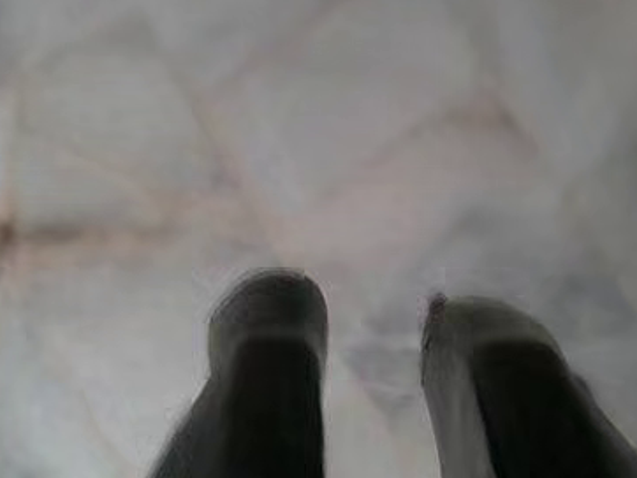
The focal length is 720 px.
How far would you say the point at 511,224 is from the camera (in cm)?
66.4

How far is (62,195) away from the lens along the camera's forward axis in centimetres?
68.2

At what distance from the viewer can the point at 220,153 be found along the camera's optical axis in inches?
26.80

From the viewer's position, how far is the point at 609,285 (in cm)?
65.9

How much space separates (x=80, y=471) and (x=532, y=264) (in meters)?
0.47

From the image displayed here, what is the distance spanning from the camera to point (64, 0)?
0.73 m

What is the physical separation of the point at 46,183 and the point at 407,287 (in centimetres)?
36.3

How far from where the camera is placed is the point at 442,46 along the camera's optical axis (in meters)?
0.69

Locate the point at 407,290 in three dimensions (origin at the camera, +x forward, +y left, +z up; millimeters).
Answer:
(662, -83, -49)

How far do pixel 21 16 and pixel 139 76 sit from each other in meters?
0.15

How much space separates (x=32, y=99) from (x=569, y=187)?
0.53 m

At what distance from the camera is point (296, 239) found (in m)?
0.67

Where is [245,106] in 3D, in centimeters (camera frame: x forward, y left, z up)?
(68.6, 7.1, 12.9)

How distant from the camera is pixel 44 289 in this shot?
2.210 feet

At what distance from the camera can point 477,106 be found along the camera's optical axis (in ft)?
2.22

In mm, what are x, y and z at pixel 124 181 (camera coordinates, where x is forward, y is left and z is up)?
(680, 188, 55)

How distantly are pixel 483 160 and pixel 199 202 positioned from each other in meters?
0.27

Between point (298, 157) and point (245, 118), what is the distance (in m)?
0.07
